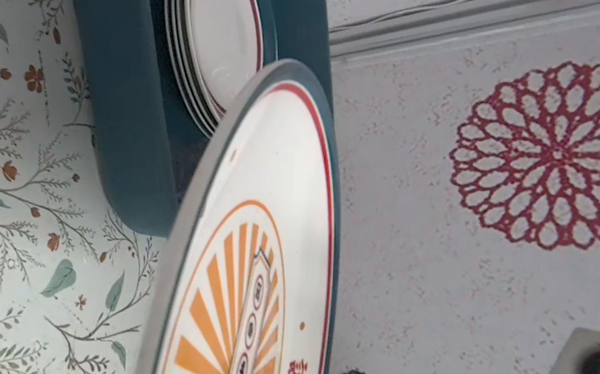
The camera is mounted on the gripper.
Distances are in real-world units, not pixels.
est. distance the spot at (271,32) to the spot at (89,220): 35cm
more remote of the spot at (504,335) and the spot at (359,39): The spot at (359,39)
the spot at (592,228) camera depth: 71cm
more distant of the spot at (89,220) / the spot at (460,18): The spot at (460,18)
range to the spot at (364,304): 76cm
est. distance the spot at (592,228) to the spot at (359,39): 36cm
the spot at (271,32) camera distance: 61cm
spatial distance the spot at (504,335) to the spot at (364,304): 16cm
